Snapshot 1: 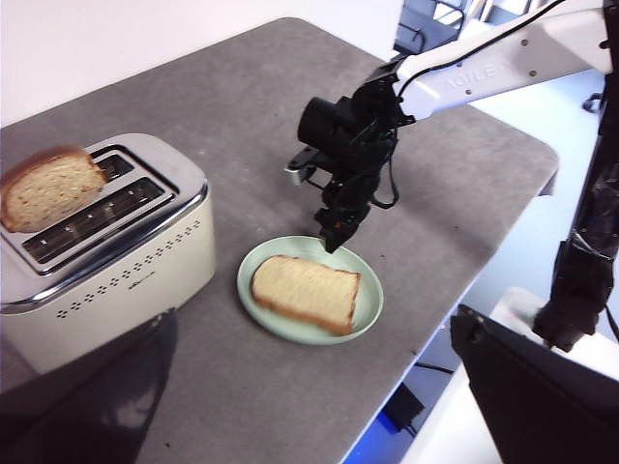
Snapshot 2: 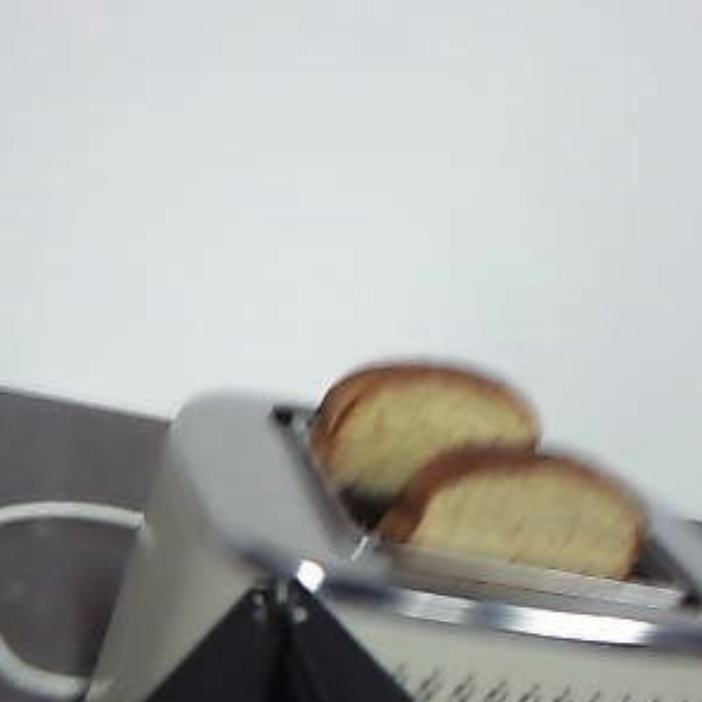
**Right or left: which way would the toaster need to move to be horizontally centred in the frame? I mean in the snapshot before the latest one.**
Right.

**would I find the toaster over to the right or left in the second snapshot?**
Right.

